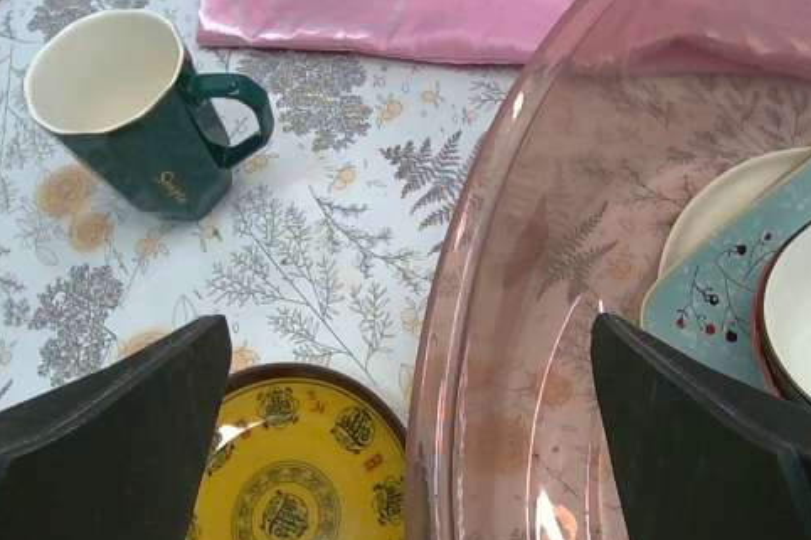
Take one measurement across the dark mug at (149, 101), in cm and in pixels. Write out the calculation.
Physical span: about 7.6 cm
Endpoints: (94, 168), (187, 55)
Apparent span = sqrt((187 - 94)^2 + (168 - 55)^2) = 146 px
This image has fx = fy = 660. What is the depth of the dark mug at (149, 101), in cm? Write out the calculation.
Depth = focal length * physical span / apparent span = 660 * 7.6 / 146 = 34.4 cm
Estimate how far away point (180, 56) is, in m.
0.332
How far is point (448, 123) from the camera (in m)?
0.434
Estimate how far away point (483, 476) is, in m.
0.333
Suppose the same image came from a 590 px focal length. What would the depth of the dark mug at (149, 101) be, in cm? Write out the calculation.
Depth = focal length * physical span / apparent span = 590 * 7.6 / 146 = 30.7 cm
